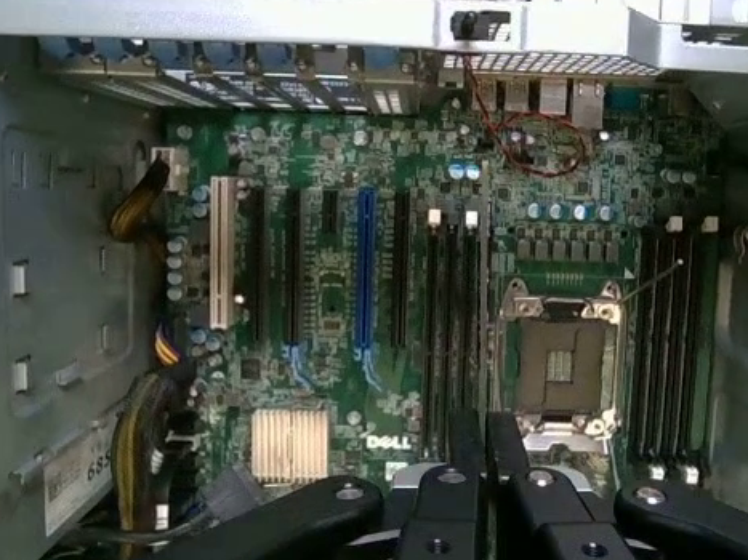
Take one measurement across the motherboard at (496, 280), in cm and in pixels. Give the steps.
Real size: about 31.7 cm
Opposite edges: (167, 289), (713, 275)
Size in the image = sqrt((713 - 167)^2 + (289 - 275)^2) = 546 px
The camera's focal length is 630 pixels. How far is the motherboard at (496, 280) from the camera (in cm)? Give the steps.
Distance from the camera = focal length * real size / size in the image = 630 * 31.7 / 546 = 36.6 cm
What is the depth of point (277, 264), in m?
0.366
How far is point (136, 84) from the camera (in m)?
0.275
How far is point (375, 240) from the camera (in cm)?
36.4
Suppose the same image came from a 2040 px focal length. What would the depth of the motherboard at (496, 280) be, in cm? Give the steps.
Distance from the camera = focal length * real size / size in the image = 2040 * 31.7 / 546 = 118.4 cm
